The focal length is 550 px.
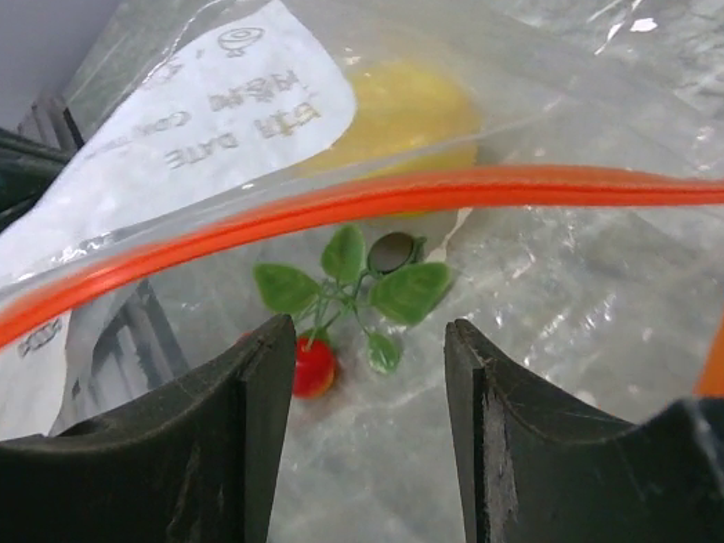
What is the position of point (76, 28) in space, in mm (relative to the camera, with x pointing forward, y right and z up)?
(574, -298, 254)

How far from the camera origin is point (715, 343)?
153mm

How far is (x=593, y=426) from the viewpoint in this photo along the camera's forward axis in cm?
7.2

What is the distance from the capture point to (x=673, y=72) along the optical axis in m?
0.185

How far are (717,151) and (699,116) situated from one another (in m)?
0.015

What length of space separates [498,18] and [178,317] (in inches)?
9.28

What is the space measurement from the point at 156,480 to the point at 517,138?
0.627 feet

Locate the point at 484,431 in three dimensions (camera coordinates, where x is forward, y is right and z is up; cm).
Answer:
(9.0, 2.0, -2.7)

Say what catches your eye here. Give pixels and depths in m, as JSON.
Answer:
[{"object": "green leafy sprig", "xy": [354, 289], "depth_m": 0.240}, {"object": "red berry", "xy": [311, 366], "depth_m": 0.227}]

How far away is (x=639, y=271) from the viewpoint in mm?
173

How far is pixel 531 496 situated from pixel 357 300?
18.0 cm

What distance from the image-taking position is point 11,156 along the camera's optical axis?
0.647 feet

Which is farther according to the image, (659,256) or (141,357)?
(141,357)

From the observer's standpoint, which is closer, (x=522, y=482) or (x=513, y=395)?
(x=522, y=482)

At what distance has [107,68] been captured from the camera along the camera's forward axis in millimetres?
521

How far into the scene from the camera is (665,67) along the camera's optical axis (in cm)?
18.7

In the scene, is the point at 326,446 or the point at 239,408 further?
the point at 326,446

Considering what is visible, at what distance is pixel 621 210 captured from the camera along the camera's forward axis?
182 mm
